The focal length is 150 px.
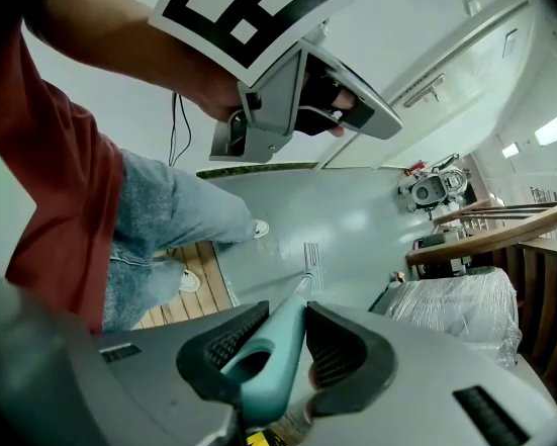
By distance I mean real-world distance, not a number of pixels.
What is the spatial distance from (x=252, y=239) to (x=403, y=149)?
7.201 feet

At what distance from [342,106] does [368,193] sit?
1988 millimetres

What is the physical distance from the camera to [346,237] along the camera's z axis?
1361mm

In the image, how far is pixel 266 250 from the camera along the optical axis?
1.045m

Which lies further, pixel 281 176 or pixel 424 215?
pixel 424 215

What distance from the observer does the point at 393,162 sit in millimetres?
2090

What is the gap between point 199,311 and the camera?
2.862 ft

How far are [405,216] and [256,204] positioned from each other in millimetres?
2399

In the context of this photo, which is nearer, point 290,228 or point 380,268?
point 290,228

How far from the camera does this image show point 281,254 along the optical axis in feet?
3.530

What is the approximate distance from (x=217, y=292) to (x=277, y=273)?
1.415 ft

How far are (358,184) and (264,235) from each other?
4.535ft

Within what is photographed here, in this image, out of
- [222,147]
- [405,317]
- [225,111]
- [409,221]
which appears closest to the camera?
[225,111]

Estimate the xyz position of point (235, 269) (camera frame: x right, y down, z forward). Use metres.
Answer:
(-0.277, 0.294, 0.934)

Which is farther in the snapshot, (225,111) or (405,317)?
(405,317)

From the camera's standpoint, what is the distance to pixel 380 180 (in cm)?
201.9

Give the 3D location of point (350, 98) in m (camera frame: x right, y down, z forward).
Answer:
(0.059, -0.105, 0.100)

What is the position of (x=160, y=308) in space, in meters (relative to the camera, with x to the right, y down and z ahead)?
(-0.783, 0.558, 0.789)

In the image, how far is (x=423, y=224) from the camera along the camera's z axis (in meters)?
2.324

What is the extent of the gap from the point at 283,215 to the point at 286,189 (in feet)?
0.813

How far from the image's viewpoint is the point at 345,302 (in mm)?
1145

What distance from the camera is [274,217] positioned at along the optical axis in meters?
1.146

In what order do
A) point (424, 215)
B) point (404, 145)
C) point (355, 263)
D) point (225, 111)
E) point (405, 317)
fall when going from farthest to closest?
point (424, 215), point (404, 145), point (355, 263), point (405, 317), point (225, 111)
